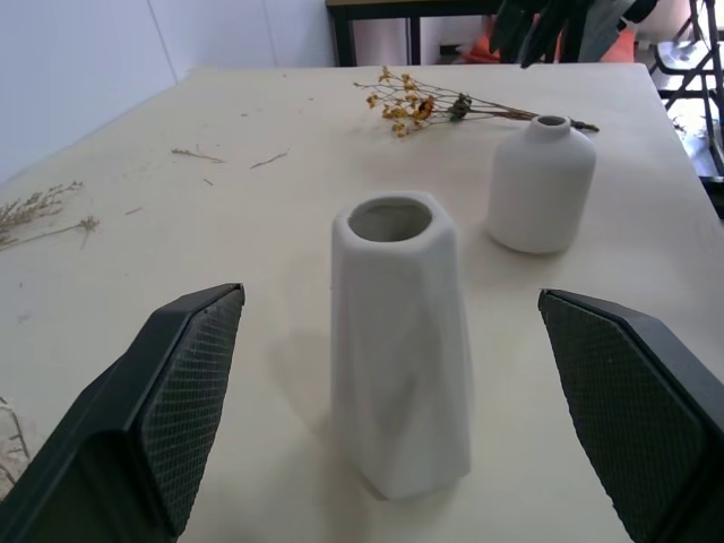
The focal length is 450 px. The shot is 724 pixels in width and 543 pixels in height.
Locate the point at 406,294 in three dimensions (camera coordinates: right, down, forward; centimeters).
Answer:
(1.4, 0.6, 14.1)

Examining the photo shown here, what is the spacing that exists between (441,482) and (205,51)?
87.2 cm

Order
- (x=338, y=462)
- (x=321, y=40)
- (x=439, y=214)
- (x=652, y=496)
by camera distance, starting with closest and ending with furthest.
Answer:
(x=652, y=496) → (x=439, y=214) → (x=338, y=462) → (x=321, y=40)

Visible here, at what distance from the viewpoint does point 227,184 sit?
443mm

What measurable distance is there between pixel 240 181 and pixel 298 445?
30.4cm

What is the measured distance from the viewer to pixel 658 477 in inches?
2.53

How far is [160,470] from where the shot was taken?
0.062 meters

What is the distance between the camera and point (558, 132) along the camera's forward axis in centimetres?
27.5

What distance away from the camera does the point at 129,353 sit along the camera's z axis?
68 millimetres

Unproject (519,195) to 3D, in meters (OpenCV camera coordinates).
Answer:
(0.103, -0.052, 0.292)

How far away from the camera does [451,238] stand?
0.480 feet

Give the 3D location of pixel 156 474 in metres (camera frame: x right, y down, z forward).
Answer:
(-0.029, 0.028, 0.062)

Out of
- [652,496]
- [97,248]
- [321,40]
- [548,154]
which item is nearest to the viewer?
[652,496]

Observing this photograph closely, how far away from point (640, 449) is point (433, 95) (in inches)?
22.52

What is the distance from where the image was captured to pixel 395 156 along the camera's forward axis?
1.503 feet

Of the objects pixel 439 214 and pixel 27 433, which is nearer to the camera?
pixel 439 214

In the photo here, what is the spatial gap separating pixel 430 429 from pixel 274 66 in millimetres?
986

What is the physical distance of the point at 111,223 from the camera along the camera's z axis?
0.403 m

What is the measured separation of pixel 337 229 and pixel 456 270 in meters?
0.044

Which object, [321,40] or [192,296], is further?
[321,40]

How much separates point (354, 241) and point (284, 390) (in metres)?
0.127

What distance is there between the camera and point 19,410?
242 mm

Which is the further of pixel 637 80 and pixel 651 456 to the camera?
pixel 637 80
